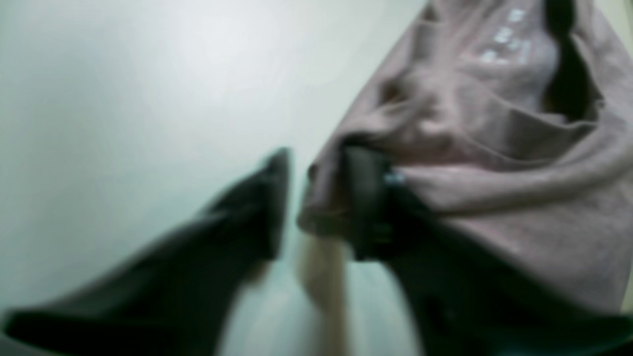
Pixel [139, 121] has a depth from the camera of 9.6cm.
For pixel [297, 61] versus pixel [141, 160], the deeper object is pixel [297, 61].
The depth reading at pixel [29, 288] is 8.1cm.
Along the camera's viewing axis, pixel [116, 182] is 9.2cm out.
